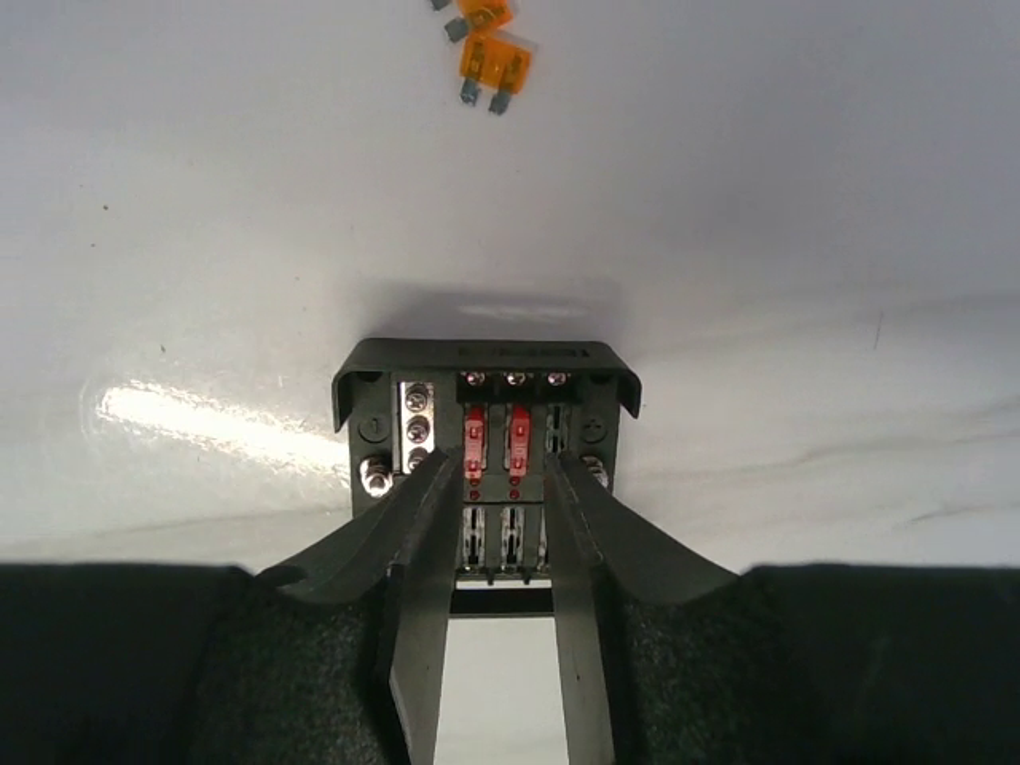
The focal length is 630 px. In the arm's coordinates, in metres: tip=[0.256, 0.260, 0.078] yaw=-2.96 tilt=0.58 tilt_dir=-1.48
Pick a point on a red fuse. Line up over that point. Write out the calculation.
Red fuse: pixel (475, 415)
Going straight down, the gripper lands at: (488, 404)
Offset right in the image ≈ -0.003 m
Offset up in the image ≈ -0.002 m
Image right, in the arm's axes = (cos(yaw), sin(yaw)) = (cos(-2.96), sin(-2.96)) = (-0.984, -0.181)
Image up, in the arm's axes = (-sin(yaw), cos(yaw)) = (0.181, -0.984)
Move = offset right × image right + offset up × image up = -0.003 × (-0.984, -0.181) + (-0.002) × (0.181, -0.984) = (0.003, 0.003) m
New position = tip + move = (0.256, 0.260) + (0.003, 0.003) = (0.259, 0.263) m
Distance to move = √(0.003² + 0.003²) = 0.004 m
Lined up before the move (within 0.02 m)? 0.004 < 0.02, so yes
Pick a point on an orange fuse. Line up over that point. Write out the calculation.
Orange fuse: pixel (494, 62)
Going straight down, the gripper lands at: (488, 404)
Offset right in the image ≈ 0.005 m
Offset up in the image ≈ 0.097 m
Image right, in the arm's axes = (cos(yaw), sin(yaw)) = (cos(-2.96), sin(-2.96)) = (-0.984, -0.181)
Image up, in the arm's axes = (-sin(yaw), cos(yaw)) = (0.181, -0.984)
Move = offset right × image right + offset up × image up = 0.005 × (-0.984, -0.181) + 0.097 × (0.181, -0.984) = (0.013, -0.096) m
New position = tip + move = (0.256, 0.260) + (0.013, -0.096) = (0.269, 0.164) m
Distance to move = √(0.013² + (-0.096)²) = 0.097 m
Lined up before the move (within 0.02 m)? 0.097 ≥ 0.02, so no
